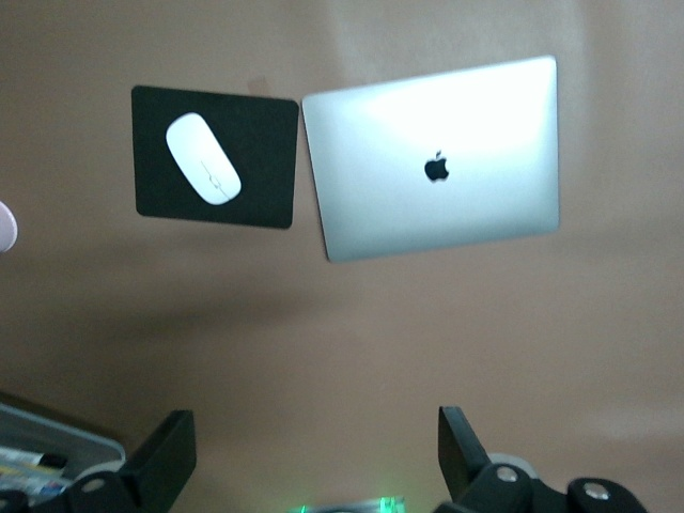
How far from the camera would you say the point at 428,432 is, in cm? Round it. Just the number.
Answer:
62
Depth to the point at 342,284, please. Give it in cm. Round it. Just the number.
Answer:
56
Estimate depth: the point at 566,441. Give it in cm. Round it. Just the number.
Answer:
62
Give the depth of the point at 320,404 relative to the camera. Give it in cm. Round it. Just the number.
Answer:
61
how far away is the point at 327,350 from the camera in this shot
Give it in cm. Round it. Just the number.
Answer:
59
